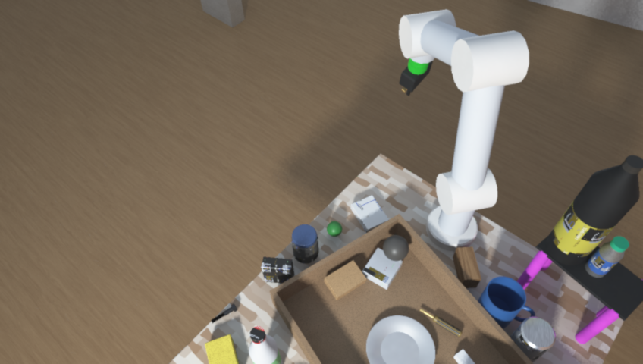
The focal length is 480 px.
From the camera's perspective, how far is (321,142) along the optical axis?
8.533ft

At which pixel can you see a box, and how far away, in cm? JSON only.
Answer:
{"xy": [345, 280], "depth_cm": 121.3}

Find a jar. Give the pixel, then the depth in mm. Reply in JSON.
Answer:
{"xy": [305, 243], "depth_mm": 1201}

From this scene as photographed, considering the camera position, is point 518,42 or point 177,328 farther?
point 177,328

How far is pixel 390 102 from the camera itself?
2.771 m

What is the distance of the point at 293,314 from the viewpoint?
119.3 cm

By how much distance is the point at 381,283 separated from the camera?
1215 mm

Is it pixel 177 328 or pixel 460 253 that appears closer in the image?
pixel 460 253

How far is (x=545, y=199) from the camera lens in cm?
234.8

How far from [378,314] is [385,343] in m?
0.076

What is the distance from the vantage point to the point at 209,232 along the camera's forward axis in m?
2.275

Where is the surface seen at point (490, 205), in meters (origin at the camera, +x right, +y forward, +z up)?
(0.414, 1.163, -0.058)

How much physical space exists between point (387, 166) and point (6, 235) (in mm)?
1929

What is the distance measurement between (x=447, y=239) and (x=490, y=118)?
0.401m

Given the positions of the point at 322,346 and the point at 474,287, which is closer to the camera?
the point at 322,346

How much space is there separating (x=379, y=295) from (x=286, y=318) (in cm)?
25.4

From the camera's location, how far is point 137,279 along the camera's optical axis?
2138 millimetres

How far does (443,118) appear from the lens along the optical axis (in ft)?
8.812

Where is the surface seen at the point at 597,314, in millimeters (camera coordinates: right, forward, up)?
(680, 1170, -326)

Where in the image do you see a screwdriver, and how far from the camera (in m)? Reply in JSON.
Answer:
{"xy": [444, 324], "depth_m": 1.153}
